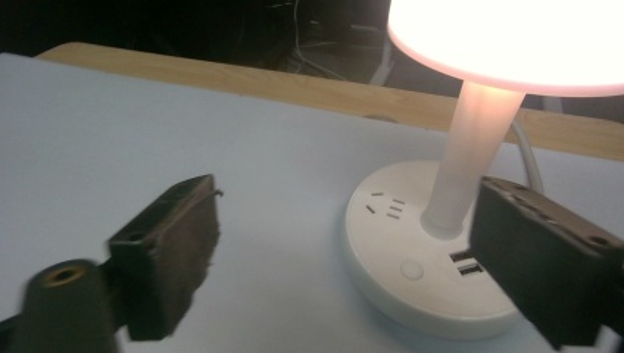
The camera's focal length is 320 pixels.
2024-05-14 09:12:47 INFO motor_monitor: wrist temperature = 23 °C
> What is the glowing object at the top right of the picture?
It is the lit shade of a lamp.
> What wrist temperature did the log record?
The log recorded a wrist temperature of 23 °C.
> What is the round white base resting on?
A pale table top
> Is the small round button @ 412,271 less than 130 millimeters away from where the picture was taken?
No.
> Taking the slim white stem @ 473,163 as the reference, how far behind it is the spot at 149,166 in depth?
136 millimeters.
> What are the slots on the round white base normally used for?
Plugging in and powering devices
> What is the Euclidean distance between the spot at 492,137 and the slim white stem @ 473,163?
16 millimeters.
